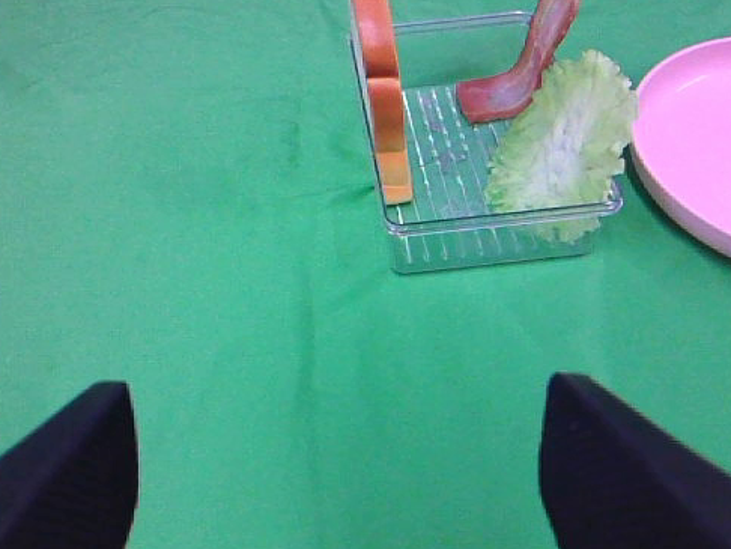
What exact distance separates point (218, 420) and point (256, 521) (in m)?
0.057

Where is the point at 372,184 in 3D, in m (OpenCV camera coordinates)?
(0.005, -0.060, 0.493)

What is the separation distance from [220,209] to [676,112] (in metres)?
0.318

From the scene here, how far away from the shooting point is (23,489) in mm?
84

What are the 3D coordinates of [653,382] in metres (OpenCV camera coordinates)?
(0.152, 0.057, 0.405)

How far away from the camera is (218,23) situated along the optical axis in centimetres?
60.8

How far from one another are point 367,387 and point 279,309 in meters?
0.072

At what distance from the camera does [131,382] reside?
405 millimetres

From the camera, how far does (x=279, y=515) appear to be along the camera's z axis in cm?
36.2

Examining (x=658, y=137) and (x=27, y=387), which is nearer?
(x=27, y=387)

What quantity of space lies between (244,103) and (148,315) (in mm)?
194

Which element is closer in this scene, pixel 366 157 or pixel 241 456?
pixel 241 456

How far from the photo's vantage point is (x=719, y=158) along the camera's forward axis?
0.493 m

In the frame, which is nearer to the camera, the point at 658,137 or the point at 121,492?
the point at 121,492

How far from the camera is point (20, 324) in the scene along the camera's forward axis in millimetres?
429

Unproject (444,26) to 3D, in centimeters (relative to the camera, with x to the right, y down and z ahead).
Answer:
(5.6, -17.6, 52.1)

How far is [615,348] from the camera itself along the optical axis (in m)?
0.417

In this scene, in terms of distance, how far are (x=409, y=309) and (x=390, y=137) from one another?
0.330ft

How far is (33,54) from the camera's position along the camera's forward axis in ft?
1.920

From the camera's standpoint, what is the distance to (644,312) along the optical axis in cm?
43.1

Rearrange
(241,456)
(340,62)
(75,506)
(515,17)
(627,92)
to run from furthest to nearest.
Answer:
(340,62) → (515,17) → (627,92) → (241,456) → (75,506)

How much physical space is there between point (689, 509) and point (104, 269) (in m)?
0.419

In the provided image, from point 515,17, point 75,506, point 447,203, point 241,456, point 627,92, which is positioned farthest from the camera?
point 515,17
